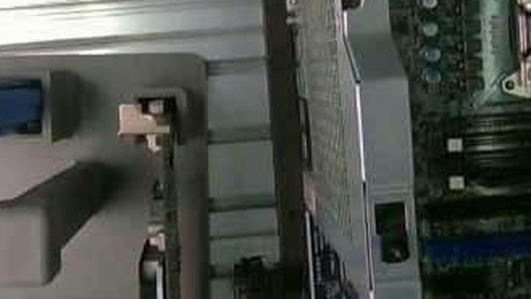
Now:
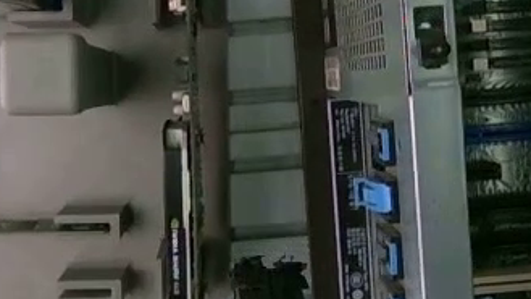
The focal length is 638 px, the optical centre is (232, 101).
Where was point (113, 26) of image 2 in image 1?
[95, 137]
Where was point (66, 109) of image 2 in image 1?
[37, 279]
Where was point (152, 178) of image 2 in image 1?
[133, 286]
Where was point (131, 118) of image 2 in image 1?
[112, 227]
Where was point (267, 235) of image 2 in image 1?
out of view
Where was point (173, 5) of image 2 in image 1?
[149, 146]
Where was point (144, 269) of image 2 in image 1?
out of view
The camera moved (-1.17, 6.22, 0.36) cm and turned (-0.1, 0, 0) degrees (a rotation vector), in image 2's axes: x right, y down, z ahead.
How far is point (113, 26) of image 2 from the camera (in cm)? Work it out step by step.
In image 1: (95, 137)
Lens distortion: small
Corrected for the turn = (95, 137) rotated by (0.1, 0, 0) degrees = (95, 136)
Parallax in y = 136 - 26 = 110 px
Pixels from centre = 136 - 101 = 35 px
Depth = (focal length * move down - pixels from centre * move ahead) / parallax = (638 * 6.22 - 35 * 0.36) / 110 = (3968.36 - 12.6) / 110 = 3955.76 / 110 = 36.0 cm
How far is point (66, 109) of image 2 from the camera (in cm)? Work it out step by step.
In image 1: (37, 279)
Lens distortion: small
Corrected for the turn = (37, 279) rotated by (0.1, 0, 0) degrees = (37, 278)
Parallax in y = 278 - 109 = 169 px
Pixels from centre = 278 - 101 = 177 px
Depth = (focal length * move down - pixels from centre * move ahead) / parallax = (638 * 6.22 - 177 * 0.36) / 169 = (3968.36 - 63.72) / 169 = 3904.64 / 169 = 23.1 cm
